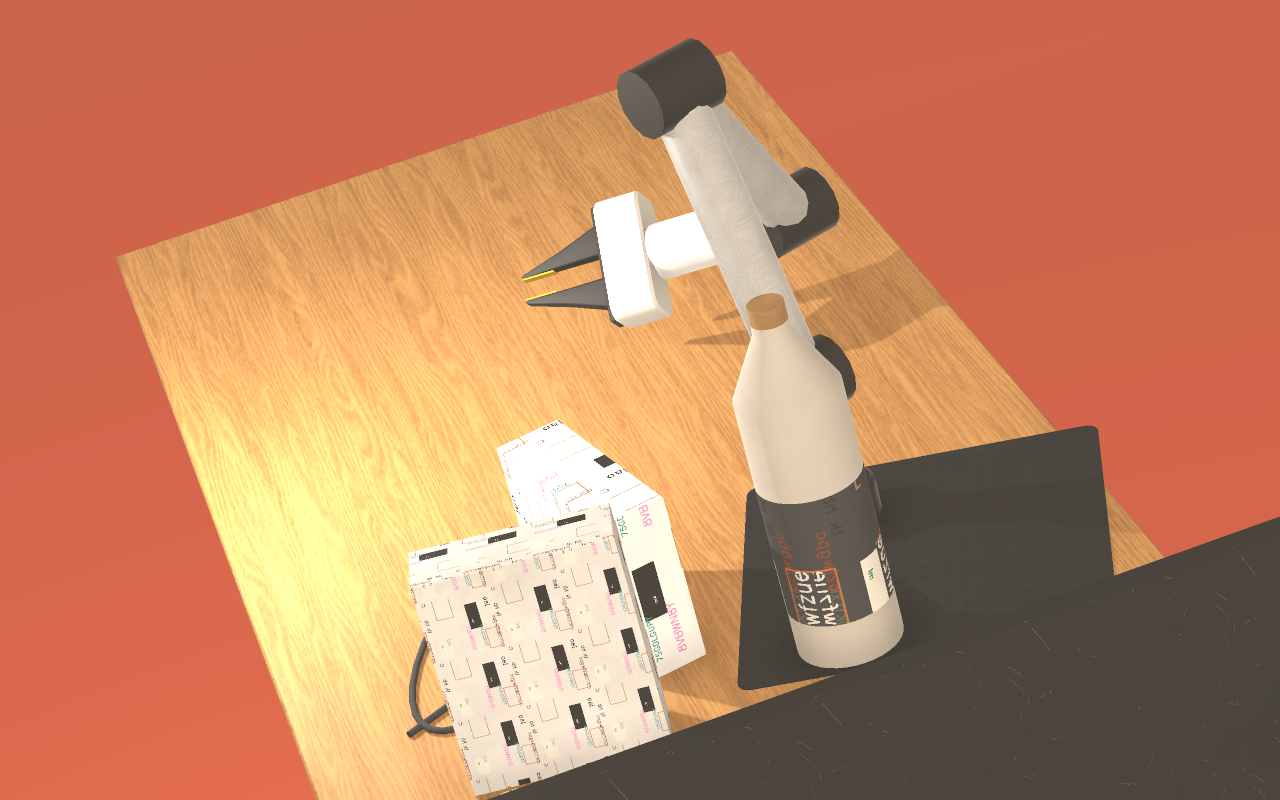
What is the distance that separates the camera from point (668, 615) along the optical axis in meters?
3.190

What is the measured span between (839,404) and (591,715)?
0.312 metres

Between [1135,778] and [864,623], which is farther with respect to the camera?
[864,623]

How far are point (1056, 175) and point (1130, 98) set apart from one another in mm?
244

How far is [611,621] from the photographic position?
3.053 meters

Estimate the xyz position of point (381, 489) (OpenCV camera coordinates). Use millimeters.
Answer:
(-236, 82, 3609)

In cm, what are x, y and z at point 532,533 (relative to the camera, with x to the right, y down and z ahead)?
(-8.3, 10.3, 305.7)

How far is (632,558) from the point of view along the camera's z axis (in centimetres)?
315.7

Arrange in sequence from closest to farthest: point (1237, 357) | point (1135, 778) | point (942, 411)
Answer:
point (1135, 778) < point (942, 411) < point (1237, 357)

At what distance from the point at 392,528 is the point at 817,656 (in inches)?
21.08

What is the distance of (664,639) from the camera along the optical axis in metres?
3.196

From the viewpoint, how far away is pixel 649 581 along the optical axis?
3.171 meters

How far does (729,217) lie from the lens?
324.6cm

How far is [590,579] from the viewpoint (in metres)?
3.035

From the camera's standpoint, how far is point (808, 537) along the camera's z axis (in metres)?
3.095

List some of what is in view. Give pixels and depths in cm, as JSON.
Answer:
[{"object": "bottle", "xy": [814, 495], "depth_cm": 307.7}]

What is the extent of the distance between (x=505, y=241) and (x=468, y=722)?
1.016 meters

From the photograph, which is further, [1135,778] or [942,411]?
[942,411]
